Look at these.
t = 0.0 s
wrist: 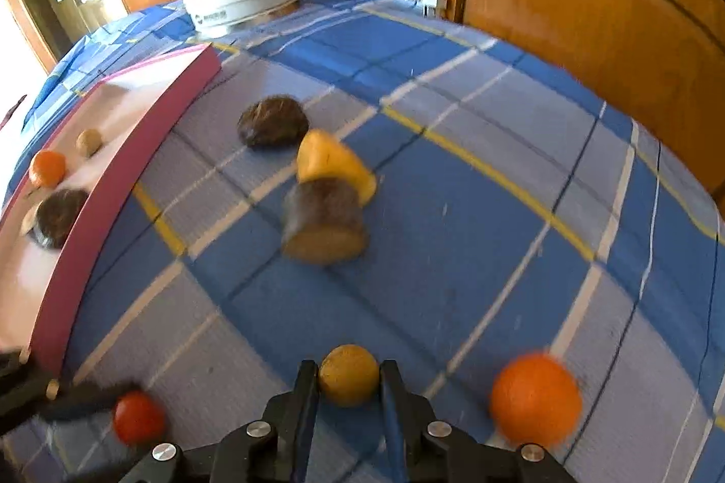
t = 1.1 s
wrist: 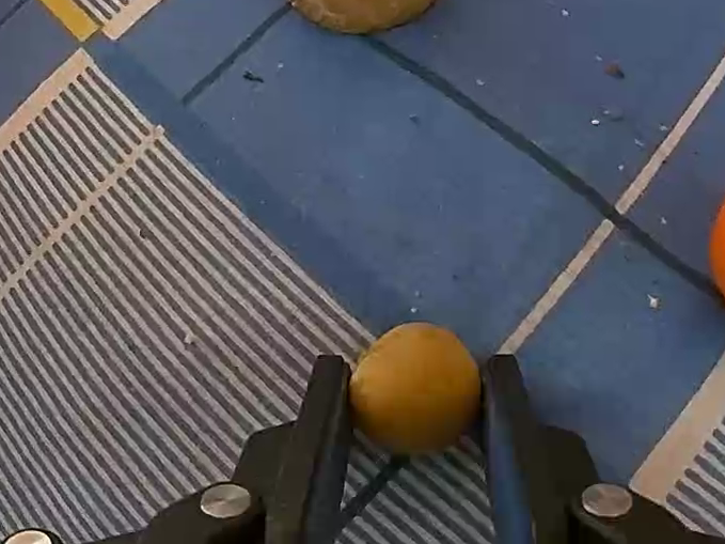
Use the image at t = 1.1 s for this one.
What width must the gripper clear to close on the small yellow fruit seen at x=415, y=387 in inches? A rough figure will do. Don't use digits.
one inch

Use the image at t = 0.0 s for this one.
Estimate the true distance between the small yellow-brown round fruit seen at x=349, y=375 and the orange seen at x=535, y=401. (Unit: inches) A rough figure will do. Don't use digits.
three inches

